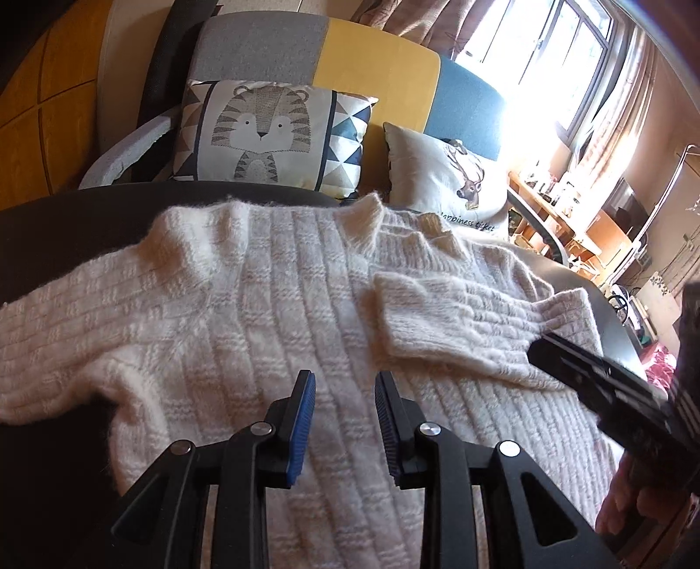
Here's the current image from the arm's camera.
What's the depth to the spot at <538, 208>?
Answer: About 1085 millimetres.
Which would the camera see as farther away: the spot at <568, 250> or the spot at <481, 279>?
Answer: The spot at <568, 250>.
Can you tell how far the spot at <477, 421> is from the camera?
Answer: About 150 millimetres.
Is the spot at <238, 355> nearer than 60 millimetres to the camera or not? (Y/N)
Answer: N.
what's the real distance the spot at <246, 282> to the spot at <175, 356>
Answer: About 70 millimetres.
Can you tell me which is farther away, the spot at <246, 282> or the spot at <175, 356>?
Answer: The spot at <246, 282>.
